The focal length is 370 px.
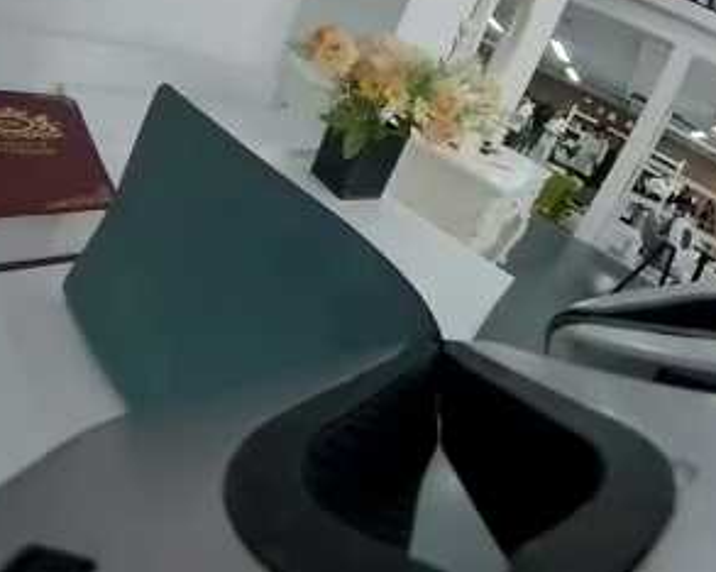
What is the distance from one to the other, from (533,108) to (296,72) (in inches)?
194.56

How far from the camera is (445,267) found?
496mm

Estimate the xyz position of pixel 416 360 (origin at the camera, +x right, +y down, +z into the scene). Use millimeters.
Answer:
(15, 20, 103)

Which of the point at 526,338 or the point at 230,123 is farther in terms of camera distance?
the point at 526,338

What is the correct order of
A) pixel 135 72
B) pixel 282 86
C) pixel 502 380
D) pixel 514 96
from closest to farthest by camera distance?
pixel 502 380 < pixel 135 72 < pixel 282 86 < pixel 514 96

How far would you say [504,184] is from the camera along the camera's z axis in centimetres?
104.4

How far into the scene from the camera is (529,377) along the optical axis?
0.275 feet

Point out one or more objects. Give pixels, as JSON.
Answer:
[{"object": "cover", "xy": [230, 265]}]

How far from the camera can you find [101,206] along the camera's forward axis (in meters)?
0.26

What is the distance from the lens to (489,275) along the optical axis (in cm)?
52.6

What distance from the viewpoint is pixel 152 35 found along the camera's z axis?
477 millimetres

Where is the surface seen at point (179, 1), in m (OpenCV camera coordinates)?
(-0.313, -0.422, 0.461)

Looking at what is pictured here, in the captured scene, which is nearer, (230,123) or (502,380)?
(502,380)

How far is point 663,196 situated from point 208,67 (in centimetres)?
479.5

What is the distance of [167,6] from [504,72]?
154.5 centimetres

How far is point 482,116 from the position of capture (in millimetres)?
362

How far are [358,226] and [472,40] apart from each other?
1042mm

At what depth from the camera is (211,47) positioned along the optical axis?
0.56 m
